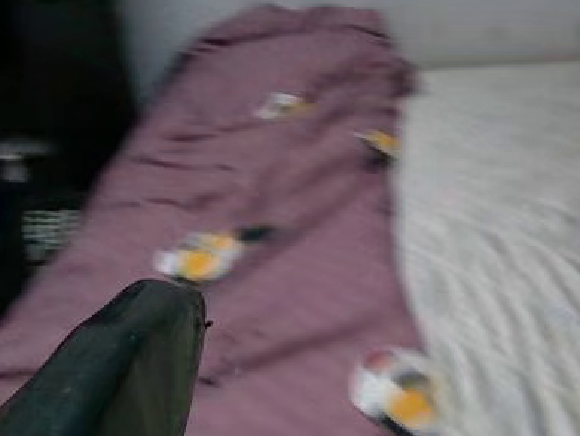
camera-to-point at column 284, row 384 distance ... 491 millimeters.
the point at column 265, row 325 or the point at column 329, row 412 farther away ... The point at column 265, row 325.
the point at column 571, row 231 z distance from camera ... 671 millimeters.
